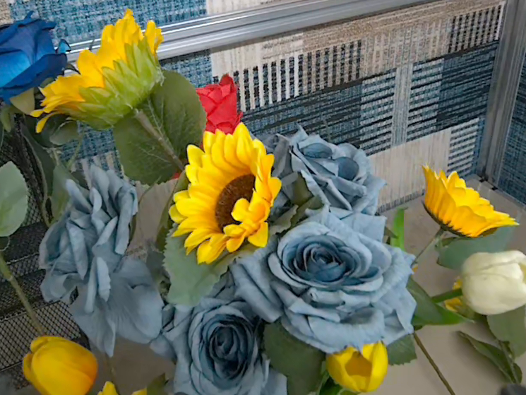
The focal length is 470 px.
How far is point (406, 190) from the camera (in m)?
0.907
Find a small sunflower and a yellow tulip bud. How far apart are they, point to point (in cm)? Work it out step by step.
Small sunflower: at (227, 164), depth ~ 27.5 cm
Yellow tulip bud: at (58, 365), depth ~ 28.4 cm
Gap in the image plane ~ 15.2 cm
Depth gap = 28.4 - 27.5 = 0.9 cm
Total distance = sqrt(gap in the image plane**2 + depth gap**2) = sqrt(15.2**2 + 0.9**2) = 15.2 cm
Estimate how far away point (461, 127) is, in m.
0.917
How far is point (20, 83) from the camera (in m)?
0.299
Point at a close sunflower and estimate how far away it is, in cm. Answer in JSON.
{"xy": [100, 94], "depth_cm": 26.4}
